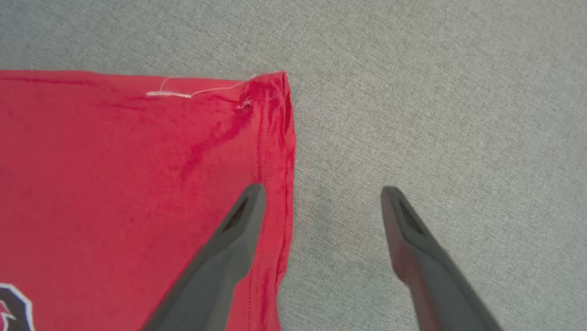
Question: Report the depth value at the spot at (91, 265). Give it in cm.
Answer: It's about 18 cm away.

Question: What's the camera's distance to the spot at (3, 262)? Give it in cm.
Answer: Maybe 18 cm.

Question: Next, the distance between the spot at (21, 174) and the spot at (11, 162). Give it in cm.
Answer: I'd say 1 cm.

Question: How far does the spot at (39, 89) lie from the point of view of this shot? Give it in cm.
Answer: Close to 19 cm.

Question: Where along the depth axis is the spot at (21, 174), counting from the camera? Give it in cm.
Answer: About 18 cm from the camera.

